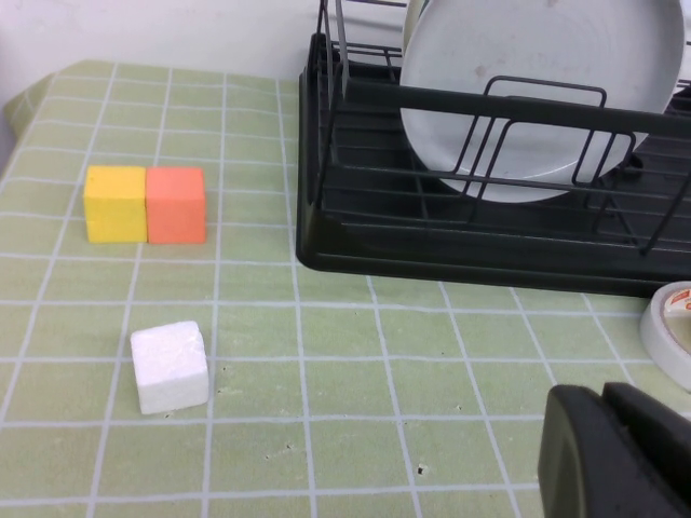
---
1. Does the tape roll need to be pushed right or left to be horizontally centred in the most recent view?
Left.
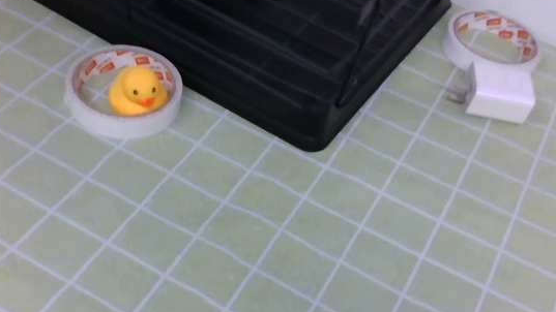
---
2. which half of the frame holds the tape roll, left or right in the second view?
Left.
